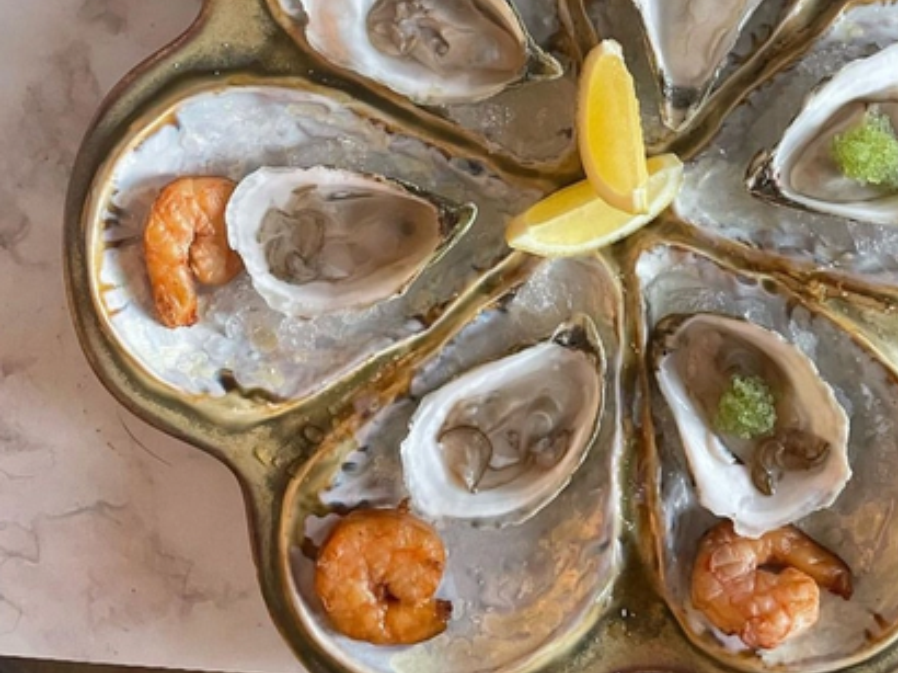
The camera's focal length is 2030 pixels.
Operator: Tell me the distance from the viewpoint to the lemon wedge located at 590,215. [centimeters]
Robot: around 53.8 cm
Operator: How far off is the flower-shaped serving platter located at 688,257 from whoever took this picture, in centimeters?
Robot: around 56.5 cm
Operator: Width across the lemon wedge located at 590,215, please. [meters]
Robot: around 0.018 m
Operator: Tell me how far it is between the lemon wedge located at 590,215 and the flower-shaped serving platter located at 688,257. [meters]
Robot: around 0.041 m
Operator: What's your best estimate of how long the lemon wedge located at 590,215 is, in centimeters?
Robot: around 4.8 cm
